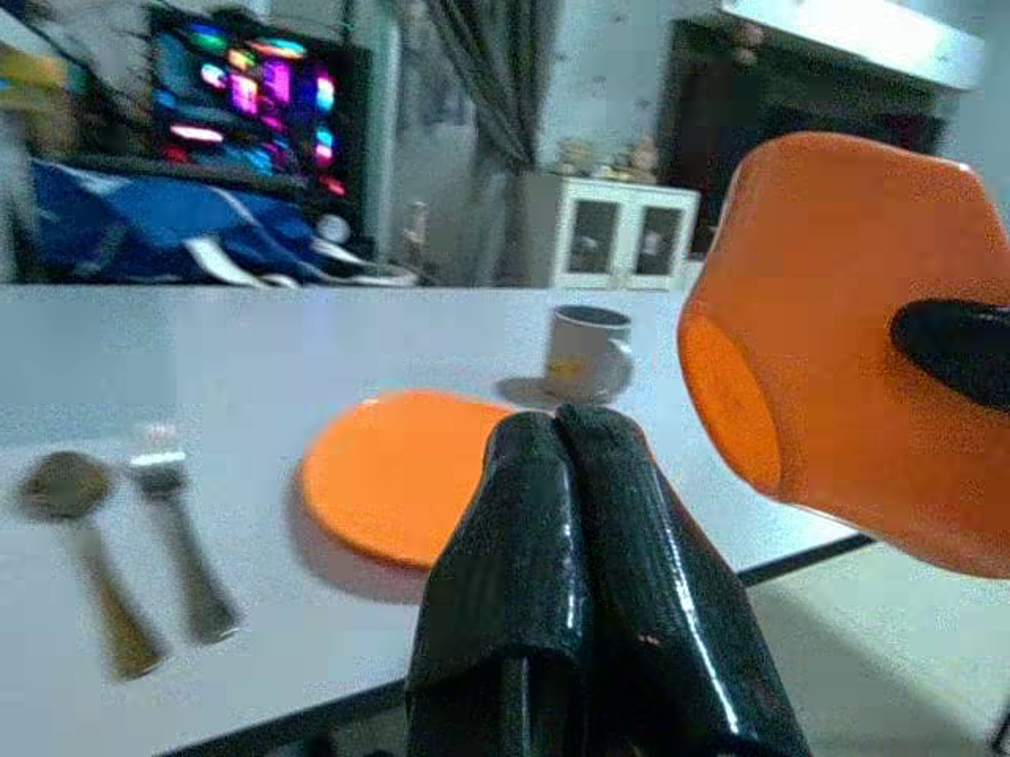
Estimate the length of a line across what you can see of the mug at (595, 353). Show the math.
Actual size ≈ 7.8 cm
Endpoints: (550, 351), (632, 356)
Apparent size = √((632 − 550)² + (356 − 351)²) = 82 px
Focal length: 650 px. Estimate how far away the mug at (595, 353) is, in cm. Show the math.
Depth = focal length × actual size / apparent size = 650 × 7.8 / 82 = 61.8 cm
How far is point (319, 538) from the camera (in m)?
0.362
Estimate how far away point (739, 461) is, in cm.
25.0
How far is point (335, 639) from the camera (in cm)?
29.6
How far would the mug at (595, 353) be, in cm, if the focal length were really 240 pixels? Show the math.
Depth = focal length × actual size / apparent size = 240 × 7.8 / 82 = 22.8 cm
